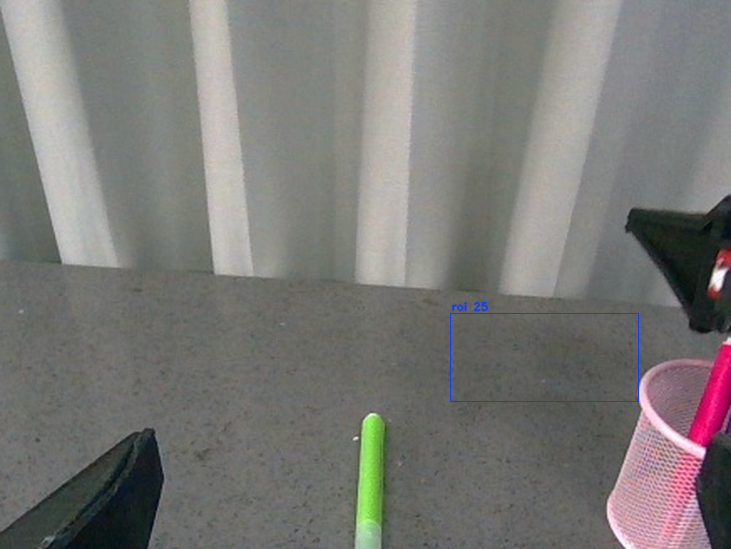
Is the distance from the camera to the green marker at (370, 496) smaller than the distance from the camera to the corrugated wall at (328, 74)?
yes

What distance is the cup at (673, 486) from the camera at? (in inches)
Somewhere near 14 in.

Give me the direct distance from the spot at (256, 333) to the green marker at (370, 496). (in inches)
Roughly 9 in.

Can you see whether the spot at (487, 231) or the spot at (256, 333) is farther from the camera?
Probably the spot at (487, 231).

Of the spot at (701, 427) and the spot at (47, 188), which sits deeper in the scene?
The spot at (47, 188) is further away.

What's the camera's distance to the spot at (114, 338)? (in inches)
Maybe 22 in.

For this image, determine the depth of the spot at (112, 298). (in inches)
Around 25 in.

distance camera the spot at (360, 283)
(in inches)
Depth: 27 in.

